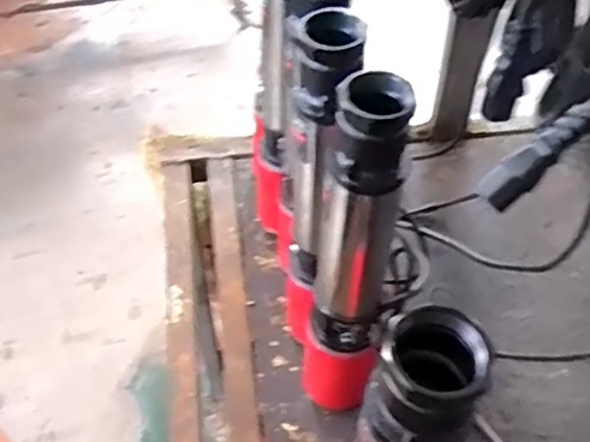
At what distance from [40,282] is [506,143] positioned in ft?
4.22

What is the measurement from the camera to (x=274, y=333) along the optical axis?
866 mm

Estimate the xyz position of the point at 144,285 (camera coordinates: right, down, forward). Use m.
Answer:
(-0.387, 0.166, 1.770)

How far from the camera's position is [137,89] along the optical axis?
222.5 centimetres

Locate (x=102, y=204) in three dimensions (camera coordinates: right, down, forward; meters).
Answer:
(-0.549, -0.046, 1.953)

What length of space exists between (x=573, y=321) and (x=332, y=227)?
1.441 ft

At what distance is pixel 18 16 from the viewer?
2.35 m

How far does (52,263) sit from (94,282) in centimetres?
15.6

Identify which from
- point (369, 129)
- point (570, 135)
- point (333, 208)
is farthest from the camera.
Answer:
point (333, 208)

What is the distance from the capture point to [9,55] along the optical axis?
2.42 meters

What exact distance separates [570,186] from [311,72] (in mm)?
529

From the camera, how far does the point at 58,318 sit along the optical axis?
174.7cm

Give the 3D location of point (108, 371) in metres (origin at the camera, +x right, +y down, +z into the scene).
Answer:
(-0.444, 0.360, 1.632)

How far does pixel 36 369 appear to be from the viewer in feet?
5.42

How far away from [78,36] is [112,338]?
4.054 feet

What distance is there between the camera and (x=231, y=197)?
100.4 cm

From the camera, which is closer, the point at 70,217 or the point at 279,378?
the point at 279,378

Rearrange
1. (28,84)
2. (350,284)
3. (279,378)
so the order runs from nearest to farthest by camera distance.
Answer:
1. (350,284)
2. (279,378)
3. (28,84)

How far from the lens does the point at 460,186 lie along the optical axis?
41.35 inches

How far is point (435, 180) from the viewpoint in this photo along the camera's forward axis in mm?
1044

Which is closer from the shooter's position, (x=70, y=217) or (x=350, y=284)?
(x=350, y=284)

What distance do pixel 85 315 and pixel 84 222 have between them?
11.59 inches

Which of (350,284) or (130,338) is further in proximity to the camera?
(130,338)
